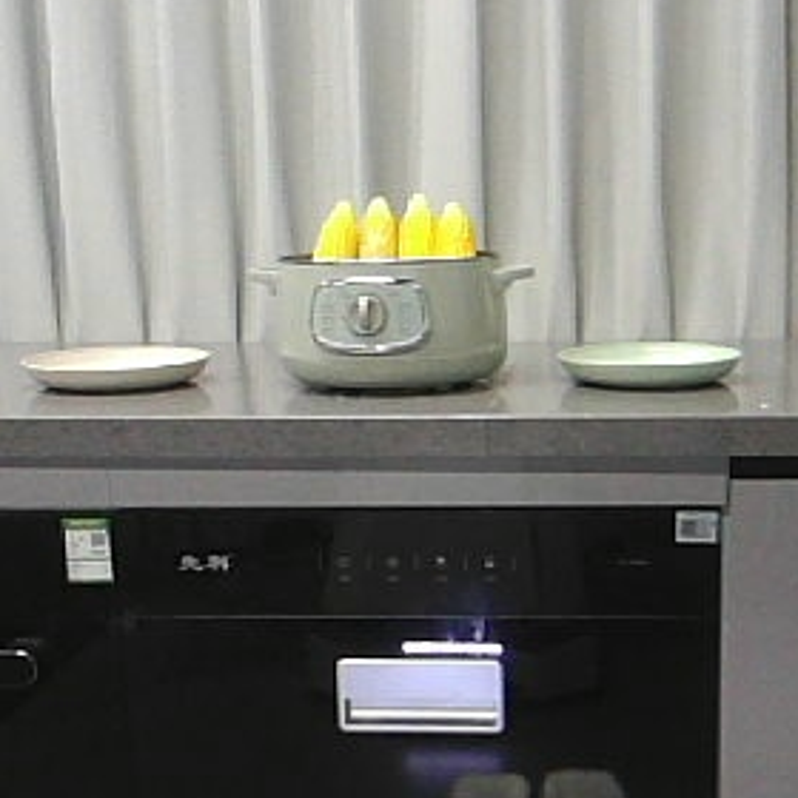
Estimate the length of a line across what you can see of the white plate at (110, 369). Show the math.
Physical size ~ 17.8 cm
Endpoints: (27, 369), (200, 369)
Size in the image = 200 - 27 = 173 px
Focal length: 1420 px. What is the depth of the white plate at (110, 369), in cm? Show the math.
Depth = focal length * physical size / size in the image = 1420 * 17.8 / 173 = 146.1 cm
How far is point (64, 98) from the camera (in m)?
1.883
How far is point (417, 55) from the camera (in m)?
1.858
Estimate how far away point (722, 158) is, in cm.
187.4
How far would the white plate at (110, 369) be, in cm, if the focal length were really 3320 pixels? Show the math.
Depth = focal length * physical size / size in the image = 3320 * 17.8 / 173 = 341.6 cm
